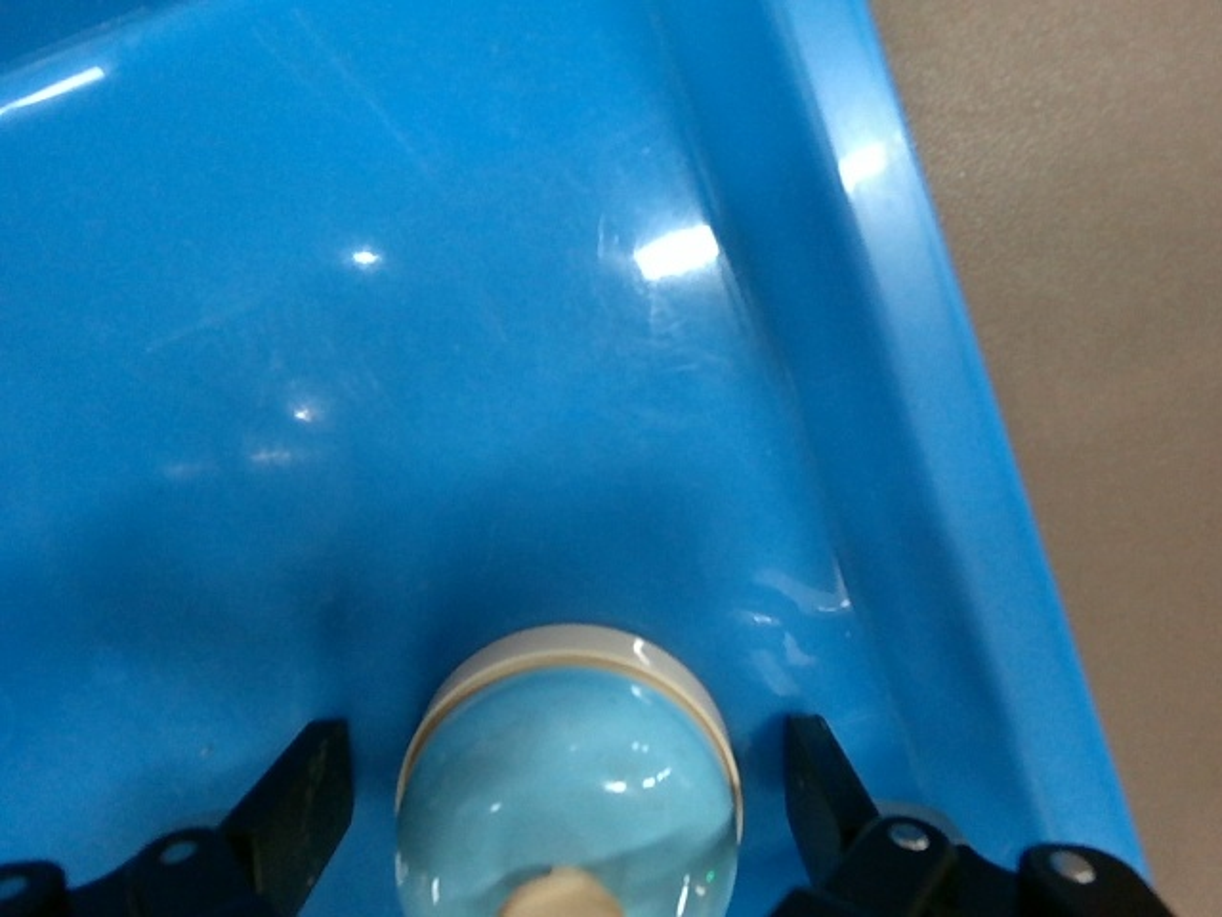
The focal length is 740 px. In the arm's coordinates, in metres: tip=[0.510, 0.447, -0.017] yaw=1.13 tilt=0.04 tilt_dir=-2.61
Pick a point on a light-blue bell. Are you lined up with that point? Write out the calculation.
Light-blue bell: pixel (568, 784)
Where the gripper would land: (566, 730)
Offset right in the picture ~ 0.005 m
Offset up in the picture ~ 0.013 m (measured parallel to the ground, though from here the point appears below the landing spot)
Picture right, in the arm's axes = (cos(yaw), sin(yaw)) = (cos(1.13), sin(1.13)) = (0.427, 0.904)
Picture up, in the arm's axes = (-sin(yaw), cos(yaw)) = (-0.904, 0.427)
Move = offset right * picture right + offset up * picture up = 0.005 * (0.427, 0.904) + 0.013 * (-0.904, 0.427) = (-0.010, 0.010) m
New position = tip + move = (0.510, 0.447) + (-0.010, 0.010) = (0.500, 0.457) m
Distance to move = sqrt((-0.010)**2 + 0.010**2) = 0.014 m
Lined up (within 0.02 m)? 0.014 < 0.02, so yes
